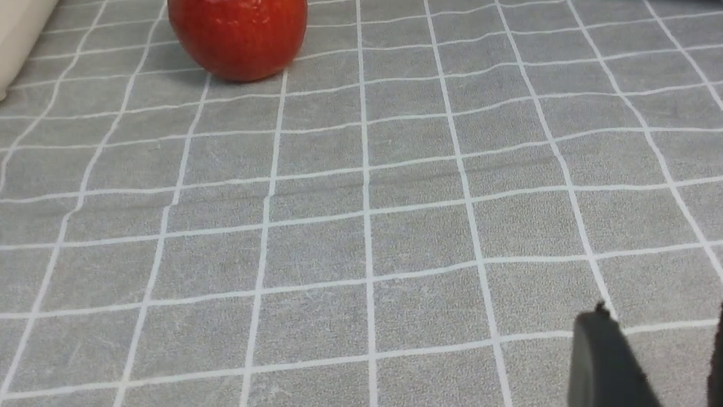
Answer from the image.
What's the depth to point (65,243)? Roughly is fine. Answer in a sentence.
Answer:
Measured from the camera, point (65,243) is 33 cm away.
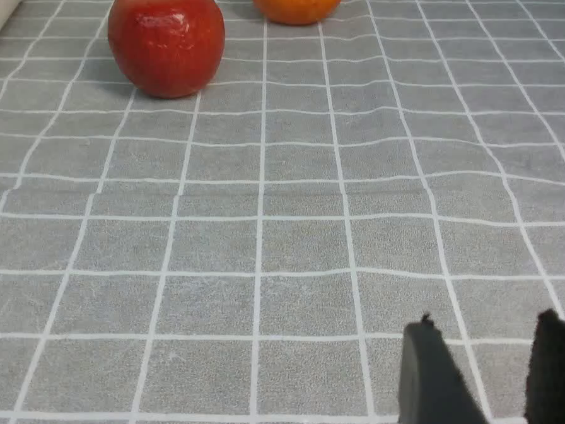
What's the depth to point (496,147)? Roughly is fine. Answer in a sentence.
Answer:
Measured from the camera, point (496,147) is 38 cm away.
